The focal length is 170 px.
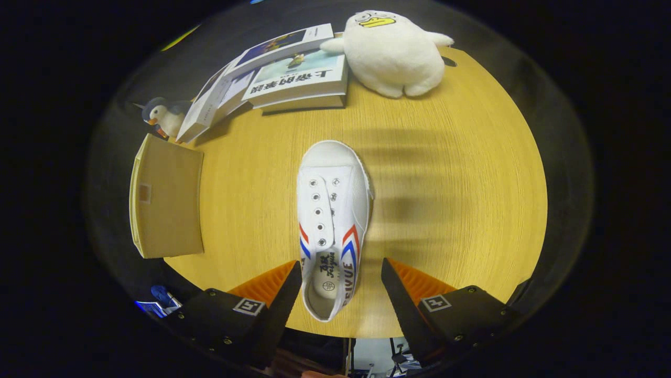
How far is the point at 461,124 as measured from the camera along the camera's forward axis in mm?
207

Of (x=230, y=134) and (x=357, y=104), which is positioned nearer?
(x=357, y=104)

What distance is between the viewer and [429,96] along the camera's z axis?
221 millimetres

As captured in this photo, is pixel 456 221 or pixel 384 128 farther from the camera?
pixel 384 128

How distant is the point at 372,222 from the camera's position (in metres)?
0.223

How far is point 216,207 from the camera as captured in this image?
284 mm

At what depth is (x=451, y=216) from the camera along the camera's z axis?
0.201 metres

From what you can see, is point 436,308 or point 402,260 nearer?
point 436,308

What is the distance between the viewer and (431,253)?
20.1cm

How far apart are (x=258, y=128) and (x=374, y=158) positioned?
0.759 feet

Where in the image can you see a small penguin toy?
(160,115)

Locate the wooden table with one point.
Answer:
(461, 199)

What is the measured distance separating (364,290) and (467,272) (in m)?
0.164

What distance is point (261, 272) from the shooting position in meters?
0.248

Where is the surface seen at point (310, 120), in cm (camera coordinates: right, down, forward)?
(-5.1, -14.5, 26.1)

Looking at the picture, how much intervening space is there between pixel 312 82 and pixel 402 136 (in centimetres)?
15.7

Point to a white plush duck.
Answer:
(393, 50)

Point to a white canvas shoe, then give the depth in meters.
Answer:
[331,220], 0.176 meters

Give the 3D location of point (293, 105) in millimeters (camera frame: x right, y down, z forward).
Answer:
(-80, -176, 249)

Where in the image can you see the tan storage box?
[166,196]

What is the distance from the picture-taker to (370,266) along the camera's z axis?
216mm

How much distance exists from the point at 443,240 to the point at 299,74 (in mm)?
344
